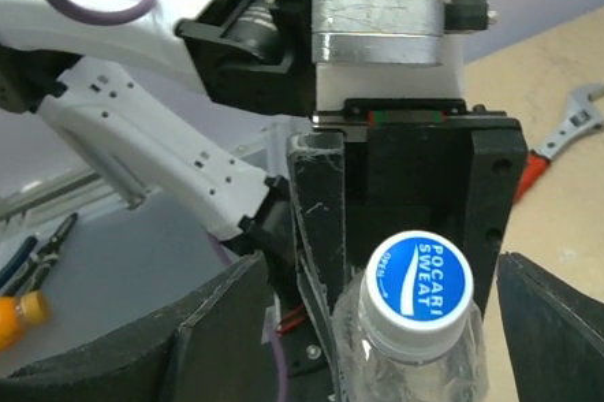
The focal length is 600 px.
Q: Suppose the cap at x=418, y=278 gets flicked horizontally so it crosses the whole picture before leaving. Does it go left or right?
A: left
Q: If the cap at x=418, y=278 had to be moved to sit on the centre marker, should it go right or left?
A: left
